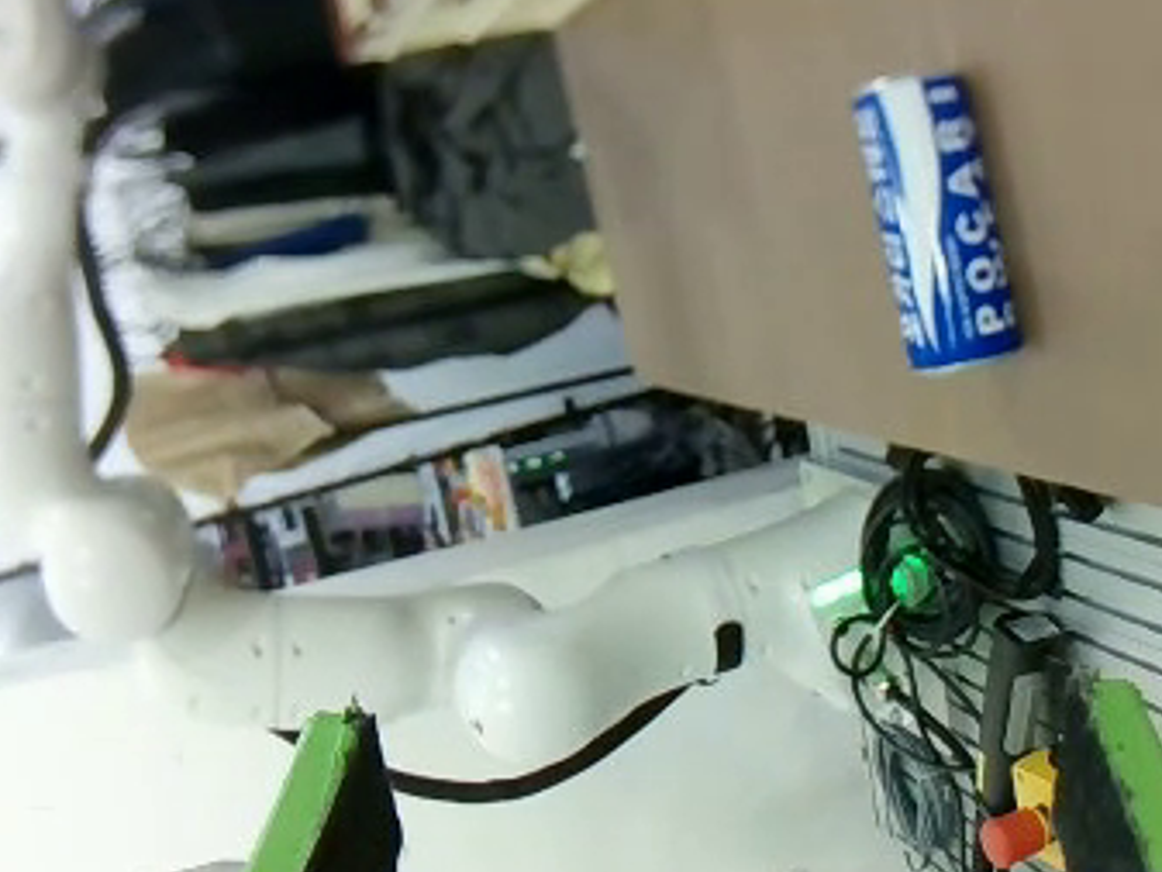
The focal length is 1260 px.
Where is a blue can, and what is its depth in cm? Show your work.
Position in the image: (939, 215)
Endpoints: (906, 78), (968, 368)
Size in pixels = √((968 - 906)² + (368 - 78)²) = 297 px
Actual size ≈ 13.1 cm
Distance = focal length × actual size / size in pixels = 1260 × 13.1 / 297 = 55.6 cm
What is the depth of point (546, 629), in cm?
93.6
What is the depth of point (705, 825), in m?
1.830
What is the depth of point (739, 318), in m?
0.911
